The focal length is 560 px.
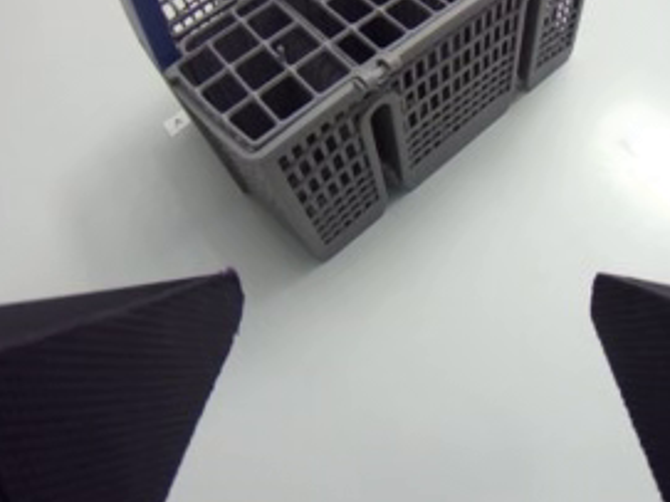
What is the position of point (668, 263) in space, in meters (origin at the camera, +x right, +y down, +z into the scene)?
(0.180, 0.013, 0.268)

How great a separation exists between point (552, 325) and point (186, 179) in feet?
0.763

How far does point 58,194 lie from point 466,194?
0.904 ft

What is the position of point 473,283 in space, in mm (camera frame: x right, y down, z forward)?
(72, 18, 288)

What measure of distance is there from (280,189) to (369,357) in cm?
10.6

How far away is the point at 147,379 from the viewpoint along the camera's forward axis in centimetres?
8.3

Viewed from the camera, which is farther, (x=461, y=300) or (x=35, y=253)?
(x=35, y=253)

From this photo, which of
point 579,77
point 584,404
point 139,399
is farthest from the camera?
point 579,77

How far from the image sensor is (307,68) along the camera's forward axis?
21.1cm

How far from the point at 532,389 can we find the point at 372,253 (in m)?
0.112

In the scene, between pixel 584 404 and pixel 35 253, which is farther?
pixel 35 253

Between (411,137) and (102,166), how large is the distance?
0.220 meters

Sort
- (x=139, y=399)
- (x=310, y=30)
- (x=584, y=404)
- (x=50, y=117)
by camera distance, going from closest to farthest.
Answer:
(x=139, y=399)
(x=310, y=30)
(x=584, y=404)
(x=50, y=117)

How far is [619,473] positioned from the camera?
23.8cm

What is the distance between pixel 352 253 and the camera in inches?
12.11

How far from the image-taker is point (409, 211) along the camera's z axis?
0.310m

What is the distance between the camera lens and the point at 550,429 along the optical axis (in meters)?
0.254

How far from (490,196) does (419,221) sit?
0.043 metres

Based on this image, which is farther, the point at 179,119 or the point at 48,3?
the point at 48,3

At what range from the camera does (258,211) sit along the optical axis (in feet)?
1.072

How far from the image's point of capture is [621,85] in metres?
0.311

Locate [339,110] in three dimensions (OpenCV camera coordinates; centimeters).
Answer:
(0.1, -5.4, 21.2)

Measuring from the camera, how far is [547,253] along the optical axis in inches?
11.22
